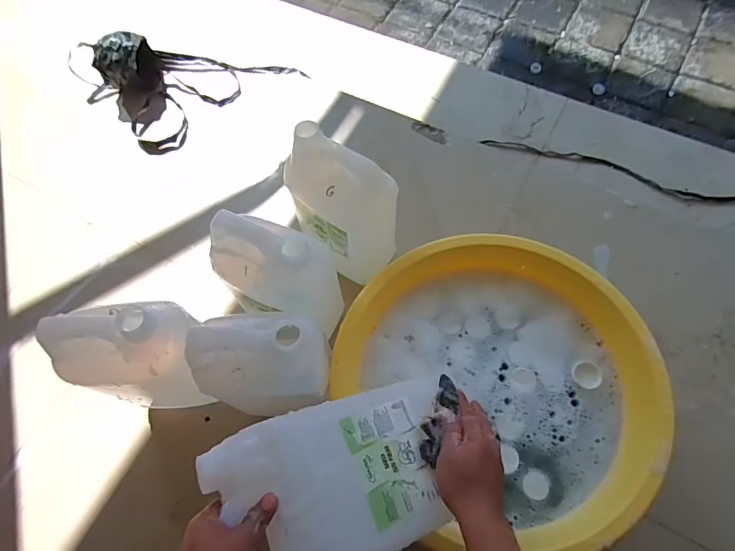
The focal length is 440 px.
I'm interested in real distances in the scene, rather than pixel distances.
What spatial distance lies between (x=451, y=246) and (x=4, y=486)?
0.943 meters

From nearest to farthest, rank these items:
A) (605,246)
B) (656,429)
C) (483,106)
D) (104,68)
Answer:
(656,429) < (605,246) < (104,68) < (483,106)

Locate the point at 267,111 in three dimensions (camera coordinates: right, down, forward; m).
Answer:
(-0.273, -0.443, 1.225)

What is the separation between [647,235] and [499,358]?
1.610ft

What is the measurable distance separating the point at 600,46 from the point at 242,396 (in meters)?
1.788

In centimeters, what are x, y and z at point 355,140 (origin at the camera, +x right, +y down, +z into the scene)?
(-3.1, -32.9, 110.8)

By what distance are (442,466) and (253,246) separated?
39.2 cm

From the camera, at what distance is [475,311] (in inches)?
30.20

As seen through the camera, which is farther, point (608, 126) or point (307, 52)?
point (307, 52)

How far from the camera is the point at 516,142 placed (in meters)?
1.320

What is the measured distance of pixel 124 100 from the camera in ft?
3.999

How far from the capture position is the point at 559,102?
4.414 feet

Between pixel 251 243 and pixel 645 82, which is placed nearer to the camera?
pixel 251 243

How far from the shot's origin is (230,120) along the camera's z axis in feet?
3.955

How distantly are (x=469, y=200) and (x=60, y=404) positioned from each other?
3.158 feet

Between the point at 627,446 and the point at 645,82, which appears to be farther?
the point at 645,82

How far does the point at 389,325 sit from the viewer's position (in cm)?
75.8

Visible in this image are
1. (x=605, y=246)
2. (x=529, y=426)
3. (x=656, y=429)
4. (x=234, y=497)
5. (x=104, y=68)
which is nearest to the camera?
(x=234, y=497)

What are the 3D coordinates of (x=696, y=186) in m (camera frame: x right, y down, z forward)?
(0.862, -0.230, 1.180)

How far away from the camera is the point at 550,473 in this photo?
25.92 inches

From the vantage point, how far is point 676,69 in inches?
62.86

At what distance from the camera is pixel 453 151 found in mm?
1088

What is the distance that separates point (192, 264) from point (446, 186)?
630 mm
